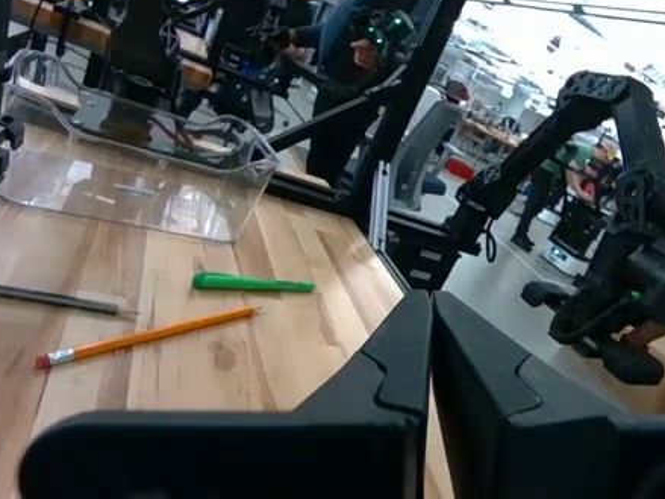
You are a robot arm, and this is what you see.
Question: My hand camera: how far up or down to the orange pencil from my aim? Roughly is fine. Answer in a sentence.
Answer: The up/down offset of the orange pencil from the tool axis, in the gripper's frame, is 131 mm down.

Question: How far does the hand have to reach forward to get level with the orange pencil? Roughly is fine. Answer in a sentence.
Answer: Along where the gripper points, the separation between its tips and the orange pencil is 177 mm.

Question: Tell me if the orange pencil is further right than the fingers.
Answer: no

